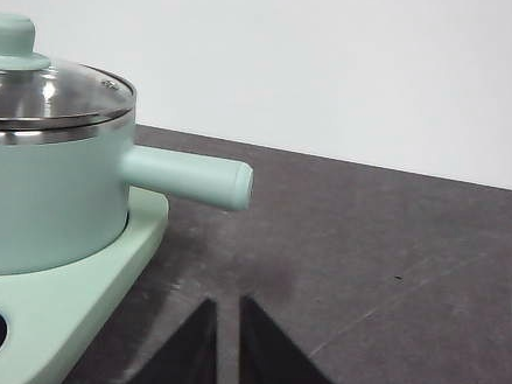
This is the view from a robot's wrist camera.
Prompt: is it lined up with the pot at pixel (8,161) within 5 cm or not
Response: No.

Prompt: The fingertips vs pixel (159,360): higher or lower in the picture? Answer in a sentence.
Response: The fingertips are higher in the picture.

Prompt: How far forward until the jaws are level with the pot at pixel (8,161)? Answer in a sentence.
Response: The fingertips would come level with the pot at pixel (8,161) after a forward move of 0.160 m.

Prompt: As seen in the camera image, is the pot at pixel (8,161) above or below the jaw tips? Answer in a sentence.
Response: In the camera image, the pot at pixel (8,161) is above the jaw tips.

